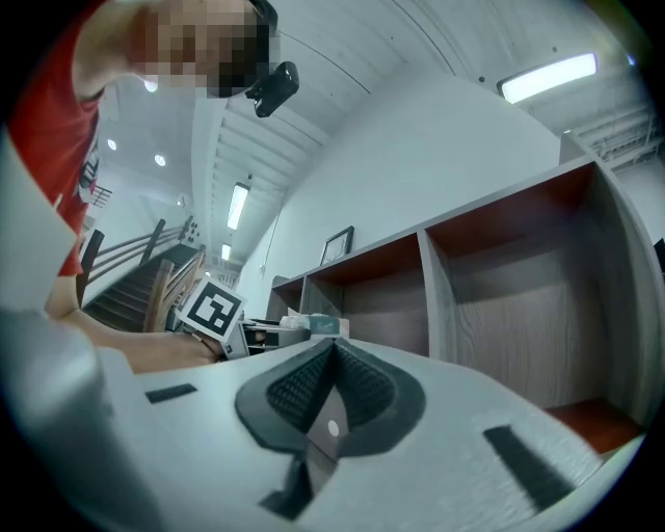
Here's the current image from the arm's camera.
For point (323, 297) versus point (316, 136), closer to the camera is point (323, 297).
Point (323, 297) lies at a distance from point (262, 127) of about 194.5 centimeters.
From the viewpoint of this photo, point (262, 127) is 130.7 centimeters away.
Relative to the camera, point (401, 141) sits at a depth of 47.5 centimeters.
